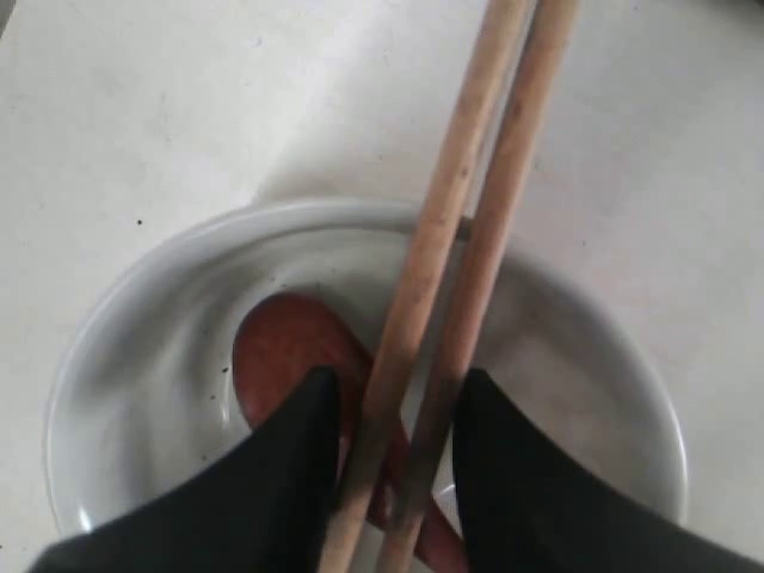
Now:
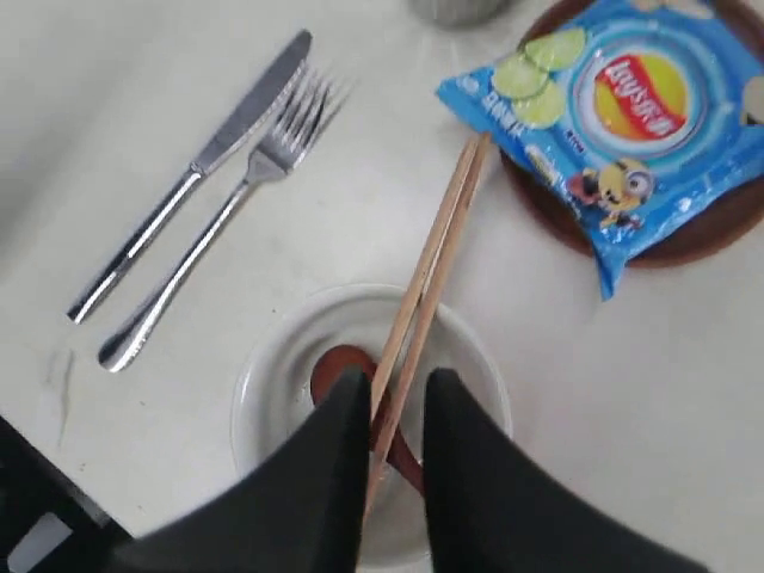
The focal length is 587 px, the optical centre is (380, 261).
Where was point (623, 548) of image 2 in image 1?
on the gripper
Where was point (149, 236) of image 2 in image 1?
out of view
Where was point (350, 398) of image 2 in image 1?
on the gripper
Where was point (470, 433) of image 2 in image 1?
on the gripper
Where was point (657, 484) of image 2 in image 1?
out of view
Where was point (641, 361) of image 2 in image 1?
out of view
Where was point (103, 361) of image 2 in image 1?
out of view
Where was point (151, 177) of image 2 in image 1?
out of view
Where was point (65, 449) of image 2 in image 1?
out of view
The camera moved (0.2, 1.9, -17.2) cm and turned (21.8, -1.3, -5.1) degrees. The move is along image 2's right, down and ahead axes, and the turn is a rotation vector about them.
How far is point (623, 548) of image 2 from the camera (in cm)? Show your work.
Match in image 1: it moves with the camera, so can't triangulate
Depth ≈ 6.0 cm
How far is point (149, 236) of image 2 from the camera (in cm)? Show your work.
Match in image 1: out of view, so can't triangulate
Depth ≈ 33.9 cm
